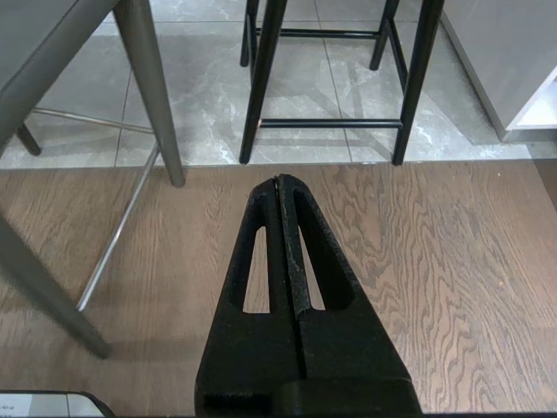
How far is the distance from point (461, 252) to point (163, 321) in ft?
2.226

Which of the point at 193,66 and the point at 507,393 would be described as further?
the point at 193,66

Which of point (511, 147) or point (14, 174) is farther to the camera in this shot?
point (511, 147)

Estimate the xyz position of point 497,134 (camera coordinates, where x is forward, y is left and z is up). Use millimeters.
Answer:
(1162, -597, 206)

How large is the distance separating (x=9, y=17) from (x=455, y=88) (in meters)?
1.171

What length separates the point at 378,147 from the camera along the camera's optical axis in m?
1.102

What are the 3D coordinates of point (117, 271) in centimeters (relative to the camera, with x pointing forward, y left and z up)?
(86.1, 35.3, -13.5)

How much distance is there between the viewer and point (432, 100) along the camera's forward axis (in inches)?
47.57

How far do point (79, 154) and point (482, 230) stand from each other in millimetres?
1011

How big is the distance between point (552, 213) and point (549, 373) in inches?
15.52

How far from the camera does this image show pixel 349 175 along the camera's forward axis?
3.424 feet

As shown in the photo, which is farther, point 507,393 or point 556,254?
point 556,254

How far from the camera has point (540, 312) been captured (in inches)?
35.65

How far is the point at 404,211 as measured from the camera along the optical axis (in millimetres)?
1004

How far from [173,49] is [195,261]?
72.4 centimetres

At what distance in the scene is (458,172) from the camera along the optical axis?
42.55 inches

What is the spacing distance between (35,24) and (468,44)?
1.130 m

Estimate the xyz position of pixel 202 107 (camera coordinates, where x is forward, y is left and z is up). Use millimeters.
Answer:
(1129, 215, 287)

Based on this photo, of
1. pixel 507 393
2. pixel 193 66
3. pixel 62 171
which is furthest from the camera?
pixel 193 66

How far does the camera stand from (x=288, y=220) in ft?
0.339

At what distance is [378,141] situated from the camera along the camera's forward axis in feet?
3.649

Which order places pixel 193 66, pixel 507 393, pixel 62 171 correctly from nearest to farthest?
1. pixel 507 393
2. pixel 62 171
3. pixel 193 66

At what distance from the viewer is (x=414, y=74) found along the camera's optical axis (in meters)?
0.864
